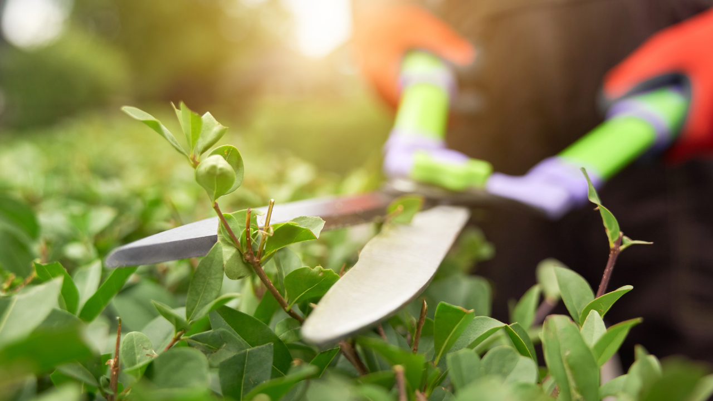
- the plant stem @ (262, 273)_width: 3 mm
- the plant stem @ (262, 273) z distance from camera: 233 mm
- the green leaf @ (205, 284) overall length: 42 mm
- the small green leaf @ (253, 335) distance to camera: 242 mm
